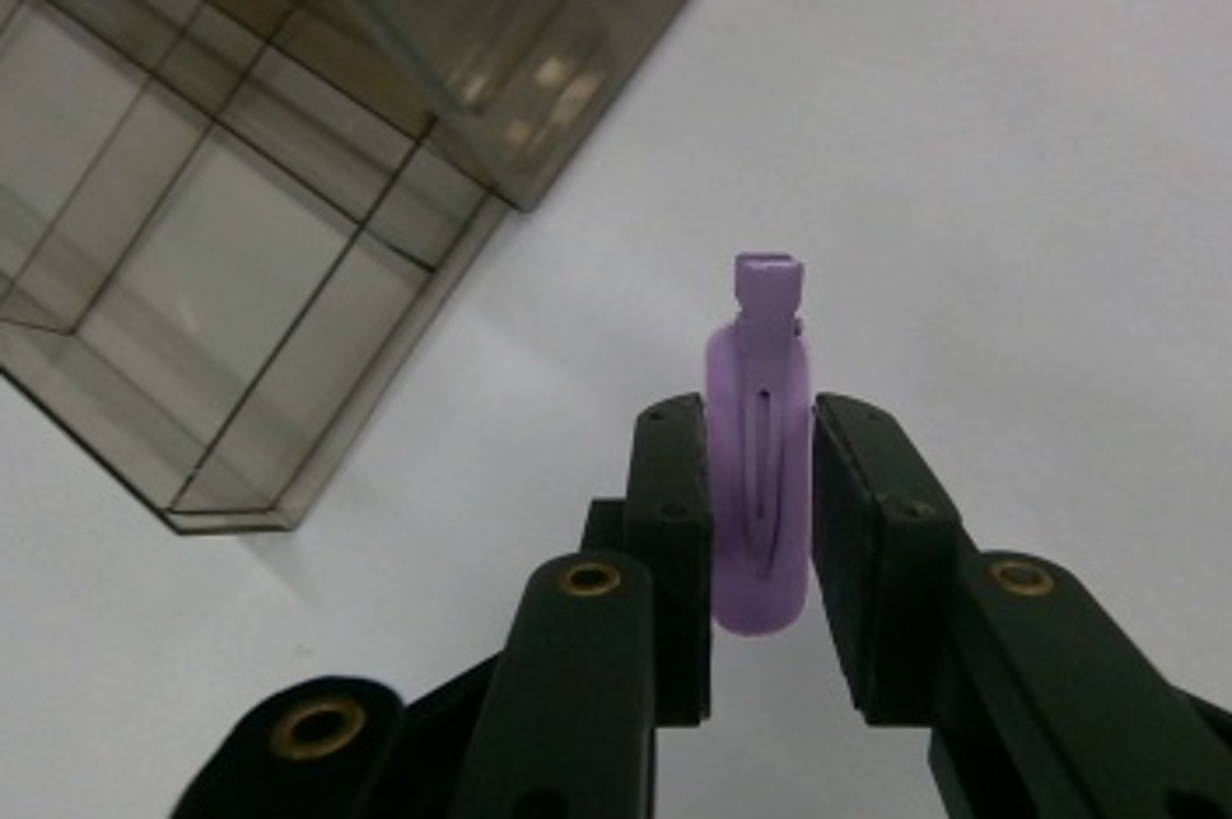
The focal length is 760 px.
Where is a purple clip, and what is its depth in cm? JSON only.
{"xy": [761, 460], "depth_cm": 8.8}
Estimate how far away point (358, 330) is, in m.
0.169
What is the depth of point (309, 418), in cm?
16.8
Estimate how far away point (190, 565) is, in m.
0.169
